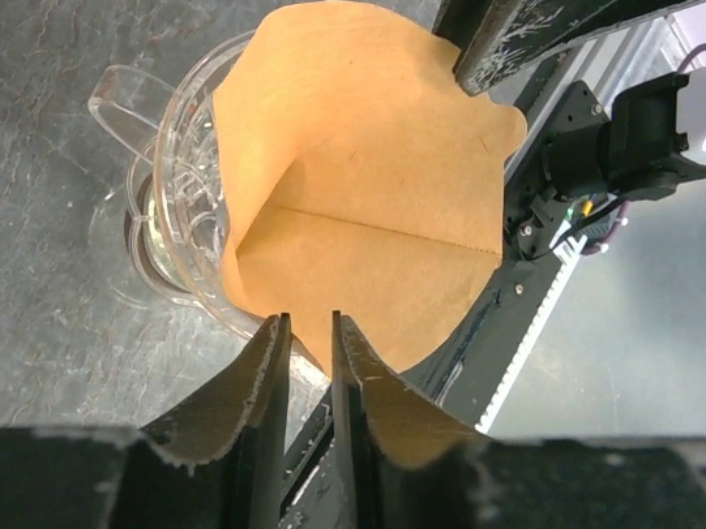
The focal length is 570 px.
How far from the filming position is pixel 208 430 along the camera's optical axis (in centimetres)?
7.4

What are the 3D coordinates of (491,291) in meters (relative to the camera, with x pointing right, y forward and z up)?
(0.122, 0.511, -0.024)

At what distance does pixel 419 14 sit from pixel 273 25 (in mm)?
376

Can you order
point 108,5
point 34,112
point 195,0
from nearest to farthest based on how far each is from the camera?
point 34,112 → point 108,5 → point 195,0

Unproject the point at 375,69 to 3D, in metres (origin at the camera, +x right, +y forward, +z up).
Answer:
(0.007, 0.172, 0.060)

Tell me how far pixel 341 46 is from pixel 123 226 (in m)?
0.231

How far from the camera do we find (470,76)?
170mm

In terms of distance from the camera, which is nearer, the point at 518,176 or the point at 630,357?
the point at 518,176

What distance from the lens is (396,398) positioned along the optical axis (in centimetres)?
9.0

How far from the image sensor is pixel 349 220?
0.197 meters

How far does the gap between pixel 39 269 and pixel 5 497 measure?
1.085 feet

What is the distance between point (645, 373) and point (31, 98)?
637 mm

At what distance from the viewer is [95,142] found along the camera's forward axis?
1.105 ft

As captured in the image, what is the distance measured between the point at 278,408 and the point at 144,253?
0.907ft

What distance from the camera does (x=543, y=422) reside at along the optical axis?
1.780ft

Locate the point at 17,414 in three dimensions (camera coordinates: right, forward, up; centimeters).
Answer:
(-19.1, 30.8, -8.6)

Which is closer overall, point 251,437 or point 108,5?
point 251,437

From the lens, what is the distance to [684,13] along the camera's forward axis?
0.693 m

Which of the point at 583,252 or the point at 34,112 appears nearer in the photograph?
the point at 34,112

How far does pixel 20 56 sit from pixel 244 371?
31.2 centimetres

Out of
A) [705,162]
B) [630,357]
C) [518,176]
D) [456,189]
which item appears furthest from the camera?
[630,357]

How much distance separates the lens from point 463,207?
187 mm

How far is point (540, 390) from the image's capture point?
54.2 centimetres
